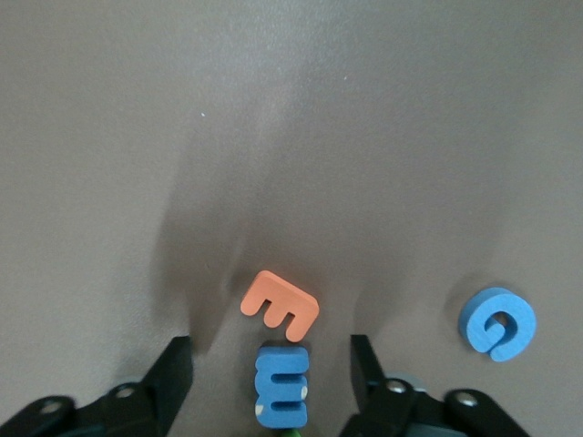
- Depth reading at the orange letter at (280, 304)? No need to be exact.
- Around 15 cm.
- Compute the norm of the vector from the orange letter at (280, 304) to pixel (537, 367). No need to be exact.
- Around 13 cm.
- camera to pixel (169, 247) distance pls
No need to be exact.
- Around 15 cm.
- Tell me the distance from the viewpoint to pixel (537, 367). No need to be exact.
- Around 17 cm.
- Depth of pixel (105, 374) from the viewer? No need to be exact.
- Around 16 cm.
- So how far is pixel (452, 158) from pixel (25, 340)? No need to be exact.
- Around 21 cm.
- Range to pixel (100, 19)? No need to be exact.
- Around 14 cm.
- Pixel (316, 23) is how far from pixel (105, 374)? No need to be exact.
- Around 18 cm.
